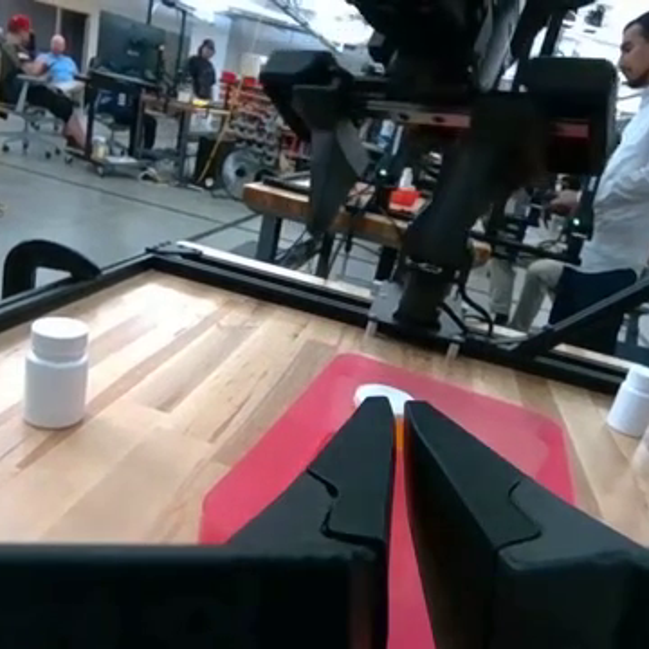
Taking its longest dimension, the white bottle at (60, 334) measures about 77 millimetres.
